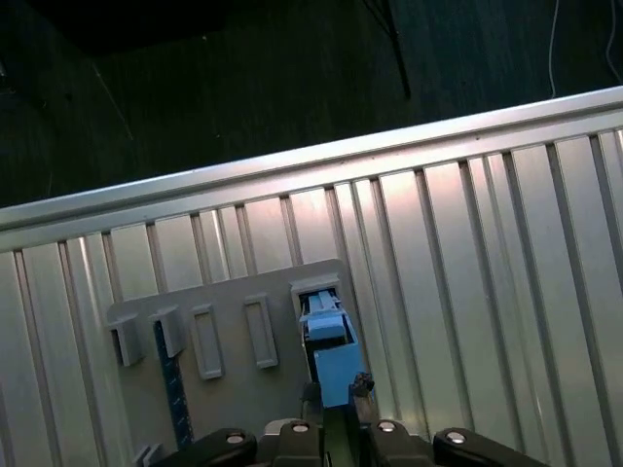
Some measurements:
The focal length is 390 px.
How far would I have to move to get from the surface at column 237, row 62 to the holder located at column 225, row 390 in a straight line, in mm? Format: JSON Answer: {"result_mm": 1079}
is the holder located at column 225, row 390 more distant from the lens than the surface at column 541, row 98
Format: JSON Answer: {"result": false}
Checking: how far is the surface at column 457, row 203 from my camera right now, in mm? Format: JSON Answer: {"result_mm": 335}
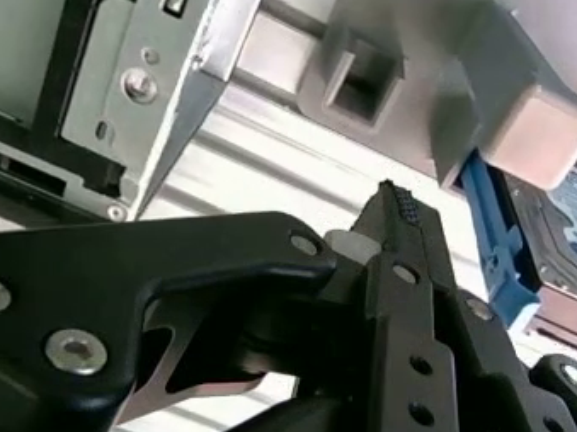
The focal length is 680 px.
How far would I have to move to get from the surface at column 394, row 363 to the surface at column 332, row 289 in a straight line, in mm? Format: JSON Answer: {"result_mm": 27}
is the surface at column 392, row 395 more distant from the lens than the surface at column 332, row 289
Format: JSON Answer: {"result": false}
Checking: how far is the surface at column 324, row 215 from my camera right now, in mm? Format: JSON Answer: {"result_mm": 388}
